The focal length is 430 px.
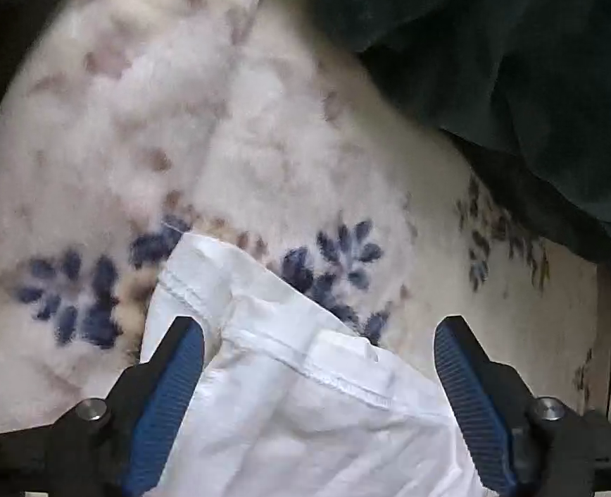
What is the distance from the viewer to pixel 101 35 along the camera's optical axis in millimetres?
191

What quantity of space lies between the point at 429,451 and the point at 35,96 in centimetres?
30.4

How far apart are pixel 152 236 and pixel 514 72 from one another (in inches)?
9.17

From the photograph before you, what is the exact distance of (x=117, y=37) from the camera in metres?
0.20

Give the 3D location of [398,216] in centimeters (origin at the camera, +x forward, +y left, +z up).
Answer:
(27.6, -6.1, 2.1)

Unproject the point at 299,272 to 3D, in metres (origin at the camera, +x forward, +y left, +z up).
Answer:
(0.246, 0.003, -0.014)

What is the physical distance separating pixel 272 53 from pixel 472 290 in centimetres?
22.5

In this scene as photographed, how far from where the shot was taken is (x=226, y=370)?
20.1 cm

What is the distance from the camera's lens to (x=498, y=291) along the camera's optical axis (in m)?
0.34

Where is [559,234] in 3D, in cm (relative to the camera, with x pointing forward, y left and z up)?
(36.6, -24.6, 0.8)

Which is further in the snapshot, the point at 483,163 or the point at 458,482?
the point at 483,163

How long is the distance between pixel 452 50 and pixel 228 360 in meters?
0.22

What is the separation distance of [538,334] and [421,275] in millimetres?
208

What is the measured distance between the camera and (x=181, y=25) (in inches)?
8.45

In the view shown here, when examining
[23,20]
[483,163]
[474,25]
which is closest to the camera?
[23,20]

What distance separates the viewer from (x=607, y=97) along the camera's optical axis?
0.22 m

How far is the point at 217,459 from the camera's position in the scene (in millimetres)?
189

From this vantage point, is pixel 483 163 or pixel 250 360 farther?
pixel 483 163

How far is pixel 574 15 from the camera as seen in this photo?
0.608 feet

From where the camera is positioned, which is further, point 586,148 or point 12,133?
point 586,148

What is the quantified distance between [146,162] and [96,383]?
113 millimetres

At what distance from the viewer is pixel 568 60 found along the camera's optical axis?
211 millimetres

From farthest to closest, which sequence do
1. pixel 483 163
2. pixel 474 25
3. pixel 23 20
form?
pixel 483 163
pixel 474 25
pixel 23 20
